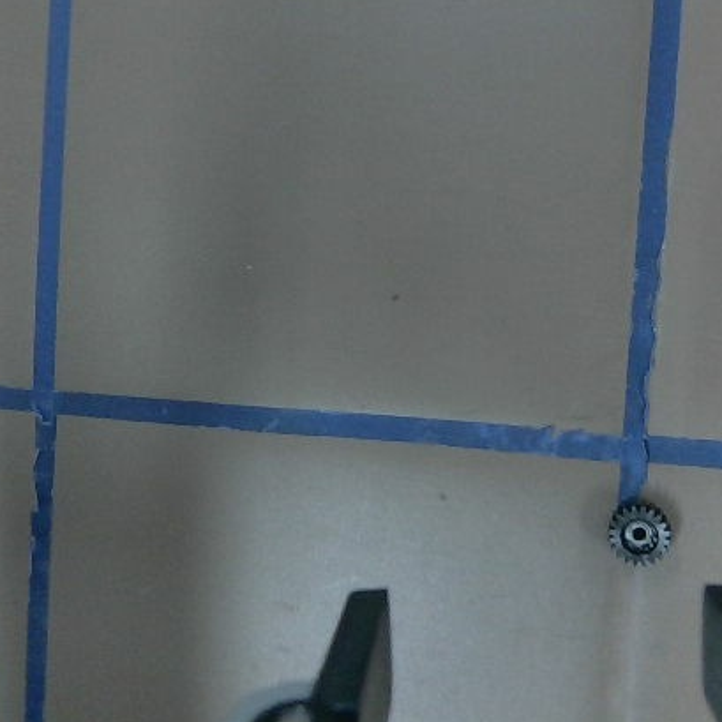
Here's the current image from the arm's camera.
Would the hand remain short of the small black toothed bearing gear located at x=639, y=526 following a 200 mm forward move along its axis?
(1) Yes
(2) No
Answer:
2
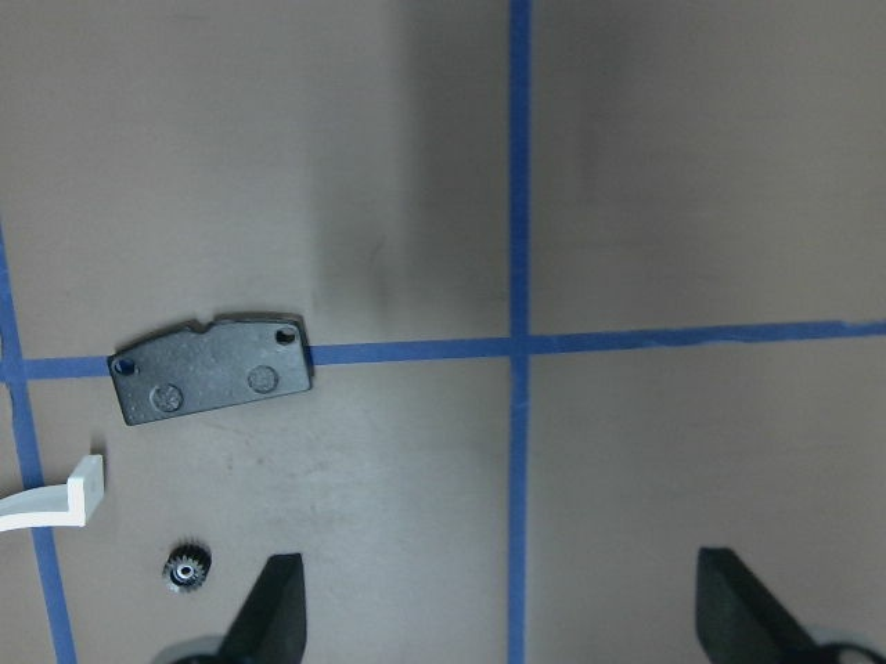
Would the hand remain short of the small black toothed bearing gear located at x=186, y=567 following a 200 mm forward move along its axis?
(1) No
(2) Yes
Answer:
1
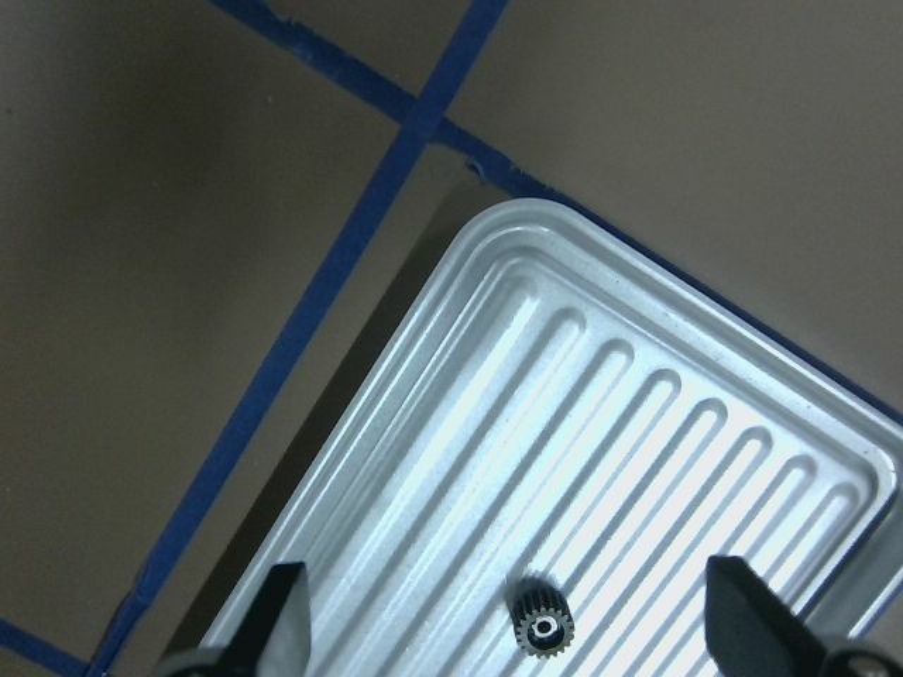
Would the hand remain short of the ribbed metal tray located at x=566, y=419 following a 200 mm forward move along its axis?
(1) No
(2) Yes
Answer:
1
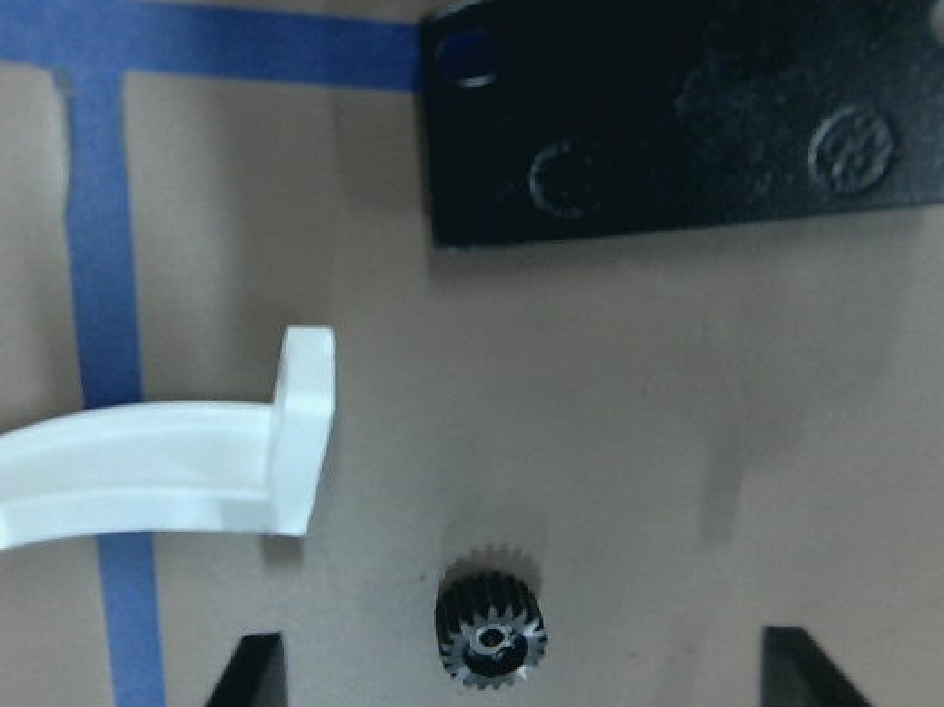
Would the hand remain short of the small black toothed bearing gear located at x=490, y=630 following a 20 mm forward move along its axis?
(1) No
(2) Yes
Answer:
1
